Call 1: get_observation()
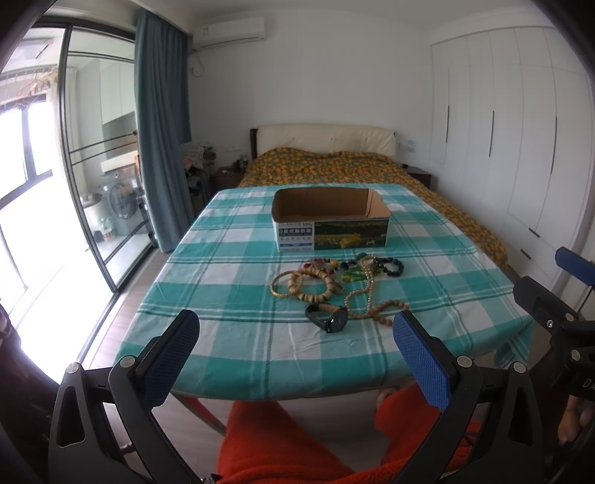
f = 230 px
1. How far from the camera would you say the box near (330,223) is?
0.52 m
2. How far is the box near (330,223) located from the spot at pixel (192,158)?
2.29 m
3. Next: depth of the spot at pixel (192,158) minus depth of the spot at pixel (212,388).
1.95 m
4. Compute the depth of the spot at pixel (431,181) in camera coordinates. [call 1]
2.73 m
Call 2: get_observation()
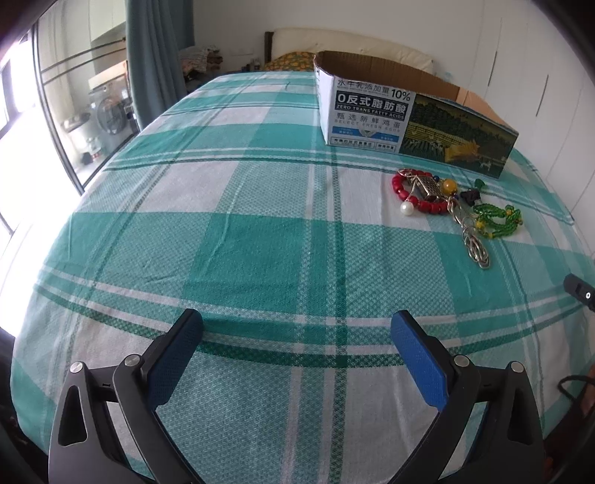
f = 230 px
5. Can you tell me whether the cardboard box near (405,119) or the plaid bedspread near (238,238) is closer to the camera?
the plaid bedspread
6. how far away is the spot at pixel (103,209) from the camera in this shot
0.17 m
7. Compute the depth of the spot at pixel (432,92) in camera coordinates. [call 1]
2.18 m
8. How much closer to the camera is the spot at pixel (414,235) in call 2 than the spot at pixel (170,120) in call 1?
1.48 m
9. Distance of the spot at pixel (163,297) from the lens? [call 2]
0.12 m
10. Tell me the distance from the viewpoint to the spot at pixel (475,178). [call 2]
0.23 m
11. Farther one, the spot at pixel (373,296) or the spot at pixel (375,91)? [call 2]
the spot at pixel (375,91)
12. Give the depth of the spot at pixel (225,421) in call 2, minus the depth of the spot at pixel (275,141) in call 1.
-2.36 m
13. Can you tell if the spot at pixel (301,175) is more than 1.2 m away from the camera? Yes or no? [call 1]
yes
